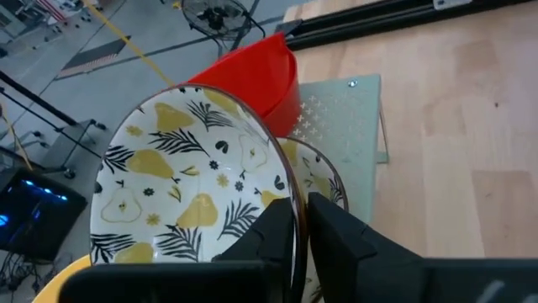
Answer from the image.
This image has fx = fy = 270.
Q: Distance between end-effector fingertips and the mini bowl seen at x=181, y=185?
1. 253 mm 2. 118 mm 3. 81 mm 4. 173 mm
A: 3.
